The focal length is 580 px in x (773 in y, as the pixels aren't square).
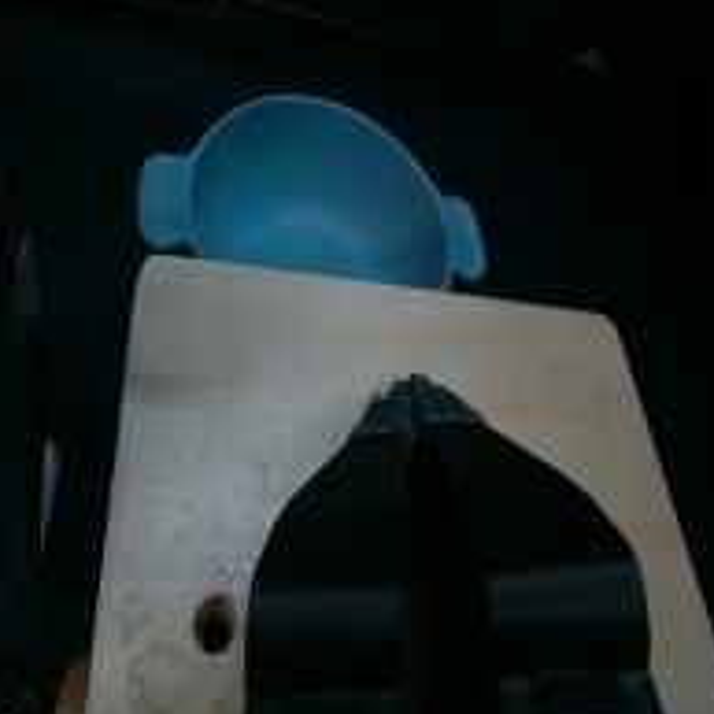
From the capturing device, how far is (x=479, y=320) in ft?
0.68

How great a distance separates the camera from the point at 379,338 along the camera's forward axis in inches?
7.53

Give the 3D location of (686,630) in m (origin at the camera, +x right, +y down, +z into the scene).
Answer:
(0.099, 0.062, 0.170)

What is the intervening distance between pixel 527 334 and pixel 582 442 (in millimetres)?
36

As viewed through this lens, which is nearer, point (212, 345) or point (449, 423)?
point (449, 423)

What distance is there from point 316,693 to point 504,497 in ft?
0.12

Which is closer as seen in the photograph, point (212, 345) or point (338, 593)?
point (338, 593)

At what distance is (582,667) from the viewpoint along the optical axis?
71 mm

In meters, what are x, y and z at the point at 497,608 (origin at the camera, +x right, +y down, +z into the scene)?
(0.018, 0.024, 0.073)

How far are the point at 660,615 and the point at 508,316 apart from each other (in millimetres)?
89

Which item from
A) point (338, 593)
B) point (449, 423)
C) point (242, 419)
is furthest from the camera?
point (242, 419)

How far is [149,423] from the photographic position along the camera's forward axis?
15.6cm

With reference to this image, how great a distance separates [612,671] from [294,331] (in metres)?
0.13

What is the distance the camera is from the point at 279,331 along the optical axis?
182mm

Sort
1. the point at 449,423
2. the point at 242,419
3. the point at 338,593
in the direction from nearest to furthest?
the point at 338,593 < the point at 449,423 < the point at 242,419

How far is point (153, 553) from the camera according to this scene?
5.53 inches

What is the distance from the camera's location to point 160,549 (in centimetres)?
14.1

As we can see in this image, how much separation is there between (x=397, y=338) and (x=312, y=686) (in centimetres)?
12.8

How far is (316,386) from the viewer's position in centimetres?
17.6

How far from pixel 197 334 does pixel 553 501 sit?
118 millimetres

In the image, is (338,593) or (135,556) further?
(135,556)

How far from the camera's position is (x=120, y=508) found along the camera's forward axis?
0.14m

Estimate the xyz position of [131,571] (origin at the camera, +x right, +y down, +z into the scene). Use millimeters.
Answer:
(-53, 38, 137)
